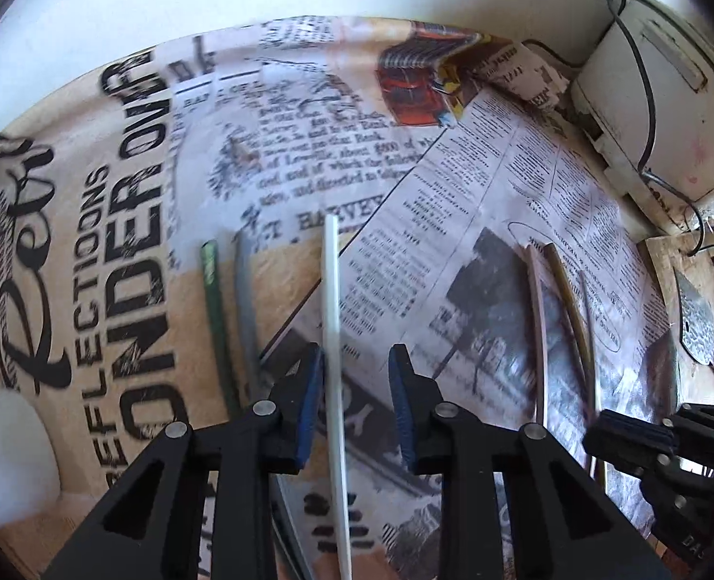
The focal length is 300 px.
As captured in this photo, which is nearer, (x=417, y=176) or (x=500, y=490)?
(x=500, y=490)

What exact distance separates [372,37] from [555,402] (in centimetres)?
26.4

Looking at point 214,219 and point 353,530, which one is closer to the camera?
point 353,530

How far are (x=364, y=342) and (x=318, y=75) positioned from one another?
0.195m

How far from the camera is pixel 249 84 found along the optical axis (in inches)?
6.66

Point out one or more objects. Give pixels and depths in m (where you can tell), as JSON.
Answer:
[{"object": "green chopstick", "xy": [214, 297], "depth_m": 0.125}, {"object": "white chopstick", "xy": [332, 316], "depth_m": 0.130}, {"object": "white appliance", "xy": [659, 90]}, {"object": "newspaper-print cloth", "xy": [115, 200], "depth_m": 0.130}]

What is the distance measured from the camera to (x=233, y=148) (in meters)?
0.150

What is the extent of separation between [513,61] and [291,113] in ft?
0.687

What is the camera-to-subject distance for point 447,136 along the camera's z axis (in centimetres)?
17.8

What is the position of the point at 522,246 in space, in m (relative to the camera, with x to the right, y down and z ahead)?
(0.100, -0.025, 0.158)

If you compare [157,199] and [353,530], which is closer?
[353,530]

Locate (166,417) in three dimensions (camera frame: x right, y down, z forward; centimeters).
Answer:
(-8.7, 5.9, 10.6)

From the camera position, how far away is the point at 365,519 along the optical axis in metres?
0.106

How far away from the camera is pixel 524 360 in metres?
0.137

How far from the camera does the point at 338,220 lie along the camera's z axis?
5.74 inches

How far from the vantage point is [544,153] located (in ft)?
0.645

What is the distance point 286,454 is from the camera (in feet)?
0.214

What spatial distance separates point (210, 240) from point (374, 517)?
15.4 cm
